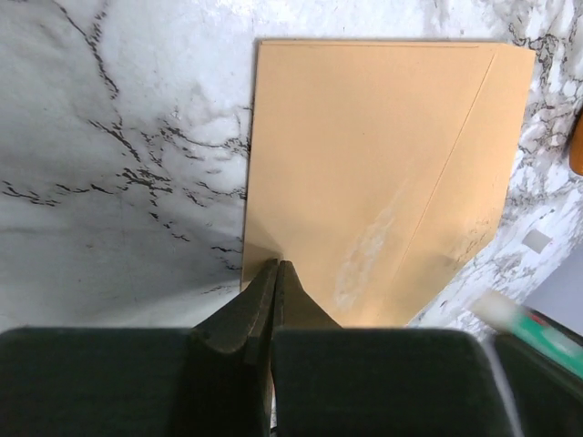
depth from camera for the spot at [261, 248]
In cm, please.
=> 14.0cm.
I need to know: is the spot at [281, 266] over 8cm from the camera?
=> Yes.
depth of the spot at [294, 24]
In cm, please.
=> 9.4cm.
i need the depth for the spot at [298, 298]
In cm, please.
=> 10.1cm.
